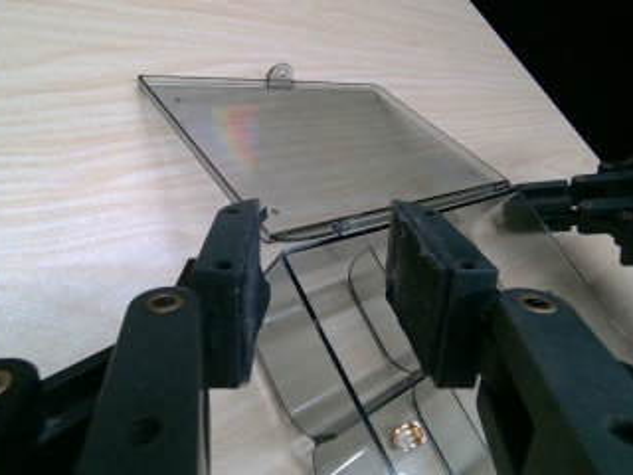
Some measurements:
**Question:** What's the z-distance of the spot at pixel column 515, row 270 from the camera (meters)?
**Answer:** Roughly 0.267 meters.

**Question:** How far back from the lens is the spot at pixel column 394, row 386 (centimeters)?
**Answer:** Roughly 19.3 centimeters.

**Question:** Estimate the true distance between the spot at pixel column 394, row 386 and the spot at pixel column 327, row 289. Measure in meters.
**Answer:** Roughly 0.053 meters.

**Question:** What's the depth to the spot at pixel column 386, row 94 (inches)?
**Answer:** Roughly 13.2 inches.

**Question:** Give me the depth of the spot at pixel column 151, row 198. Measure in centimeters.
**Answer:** Roughly 18.2 centimeters.

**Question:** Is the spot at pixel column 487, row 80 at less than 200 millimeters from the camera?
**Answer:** No.

